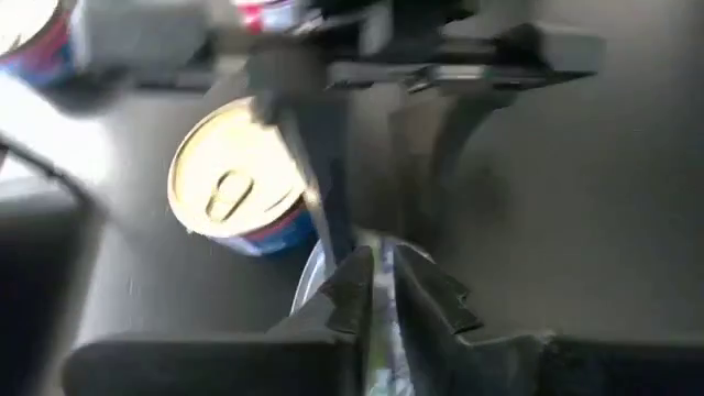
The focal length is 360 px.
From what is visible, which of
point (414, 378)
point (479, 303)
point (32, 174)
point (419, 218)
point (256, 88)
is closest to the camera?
point (414, 378)

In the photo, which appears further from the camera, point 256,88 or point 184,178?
point 184,178

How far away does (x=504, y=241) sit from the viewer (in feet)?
0.631

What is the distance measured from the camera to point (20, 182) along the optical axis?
0.272 meters

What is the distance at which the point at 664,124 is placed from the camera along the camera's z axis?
20.7cm

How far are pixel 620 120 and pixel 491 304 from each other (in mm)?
141

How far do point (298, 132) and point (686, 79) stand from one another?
0.824 feet

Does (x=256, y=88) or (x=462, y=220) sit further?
(x=462, y=220)

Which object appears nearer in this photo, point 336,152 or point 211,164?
point 336,152

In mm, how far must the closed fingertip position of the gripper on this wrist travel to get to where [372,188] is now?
113

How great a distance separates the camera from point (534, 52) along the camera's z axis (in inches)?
5.48

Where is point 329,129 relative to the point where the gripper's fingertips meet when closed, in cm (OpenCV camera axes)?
(-1.9, -4.4, 1.3)

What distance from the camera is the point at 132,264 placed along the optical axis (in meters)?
0.223

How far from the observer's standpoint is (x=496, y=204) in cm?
20.2

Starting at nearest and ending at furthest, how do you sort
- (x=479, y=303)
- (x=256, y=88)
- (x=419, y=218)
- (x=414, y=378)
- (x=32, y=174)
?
(x=414, y=378) → (x=256, y=88) → (x=479, y=303) → (x=419, y=218) → (x=32, y=174)

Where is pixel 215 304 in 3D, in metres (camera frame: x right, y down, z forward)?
(-0.080, 0.059, 0.203)

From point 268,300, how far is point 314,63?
13.6 cm

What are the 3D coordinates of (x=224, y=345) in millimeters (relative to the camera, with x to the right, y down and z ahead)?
(-12, 14, 34)

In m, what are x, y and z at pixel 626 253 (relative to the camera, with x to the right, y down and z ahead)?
(0.138, 0.027, 0.180)

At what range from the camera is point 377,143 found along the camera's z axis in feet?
0.766

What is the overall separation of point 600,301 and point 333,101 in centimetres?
16.0

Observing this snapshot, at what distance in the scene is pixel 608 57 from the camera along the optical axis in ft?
0.771

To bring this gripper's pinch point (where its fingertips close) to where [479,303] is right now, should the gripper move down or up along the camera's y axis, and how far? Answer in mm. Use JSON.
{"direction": "down", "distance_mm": 33}

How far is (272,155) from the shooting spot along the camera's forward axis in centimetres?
18.9

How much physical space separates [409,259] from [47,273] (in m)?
0.257

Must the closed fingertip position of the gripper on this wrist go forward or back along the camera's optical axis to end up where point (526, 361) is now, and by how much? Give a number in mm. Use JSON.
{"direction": "back", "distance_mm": 70}

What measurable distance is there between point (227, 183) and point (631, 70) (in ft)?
0.855
